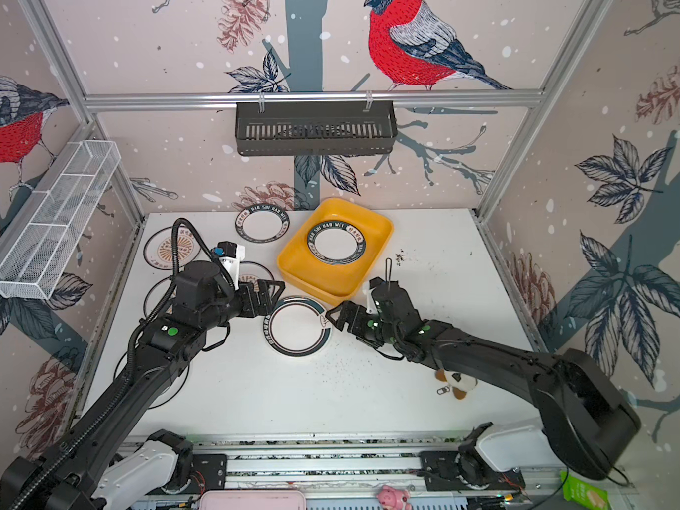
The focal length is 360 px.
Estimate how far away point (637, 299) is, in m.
0.694
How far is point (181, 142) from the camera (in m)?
1.061
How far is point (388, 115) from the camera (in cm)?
93.7
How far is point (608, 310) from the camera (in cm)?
76.1
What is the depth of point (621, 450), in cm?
44.3
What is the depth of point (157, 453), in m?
0.611
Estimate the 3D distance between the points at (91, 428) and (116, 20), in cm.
83.4
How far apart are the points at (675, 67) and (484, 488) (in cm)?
83.9
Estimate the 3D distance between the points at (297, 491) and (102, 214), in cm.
89.0
